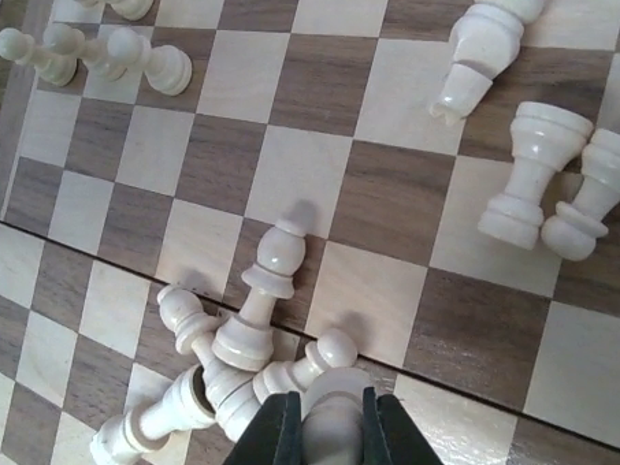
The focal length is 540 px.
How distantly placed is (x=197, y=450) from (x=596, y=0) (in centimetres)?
16.8

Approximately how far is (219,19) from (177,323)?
0.103 m

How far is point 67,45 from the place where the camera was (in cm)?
18.4

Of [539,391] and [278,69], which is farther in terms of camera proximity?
[278,69]

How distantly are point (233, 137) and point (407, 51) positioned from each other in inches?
2.42

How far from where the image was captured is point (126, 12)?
19.8 cm

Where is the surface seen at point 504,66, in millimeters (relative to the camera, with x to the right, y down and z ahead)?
(46, -39, 125)

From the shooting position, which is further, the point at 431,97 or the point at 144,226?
the point at 144,226

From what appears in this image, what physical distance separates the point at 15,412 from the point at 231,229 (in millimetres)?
127

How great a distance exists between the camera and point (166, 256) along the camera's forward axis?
7.19 inches

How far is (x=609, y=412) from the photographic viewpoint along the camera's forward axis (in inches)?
4.53

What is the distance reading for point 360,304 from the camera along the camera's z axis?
0.147m

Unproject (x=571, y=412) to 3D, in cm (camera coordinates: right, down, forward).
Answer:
(5.9, 4.1, 11.9)

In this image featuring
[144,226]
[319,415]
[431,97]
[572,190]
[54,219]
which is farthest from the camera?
[54,219]

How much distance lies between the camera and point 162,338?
18.0cm

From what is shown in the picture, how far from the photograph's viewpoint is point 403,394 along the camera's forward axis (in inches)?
5.44

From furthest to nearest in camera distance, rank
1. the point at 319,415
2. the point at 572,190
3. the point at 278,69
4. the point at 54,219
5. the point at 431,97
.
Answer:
the point at 54,219
the point at 278,69
the point at 431,97
the point at 572,190
the point at 319,415

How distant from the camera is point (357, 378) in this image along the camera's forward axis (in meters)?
0.104

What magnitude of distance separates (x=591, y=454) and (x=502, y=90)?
0.088 m

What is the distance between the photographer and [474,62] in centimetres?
12.5

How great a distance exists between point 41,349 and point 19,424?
32 mm

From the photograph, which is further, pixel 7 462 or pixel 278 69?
pixel 7 462

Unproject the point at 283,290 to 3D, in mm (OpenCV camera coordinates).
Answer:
(-7, 16, 148)
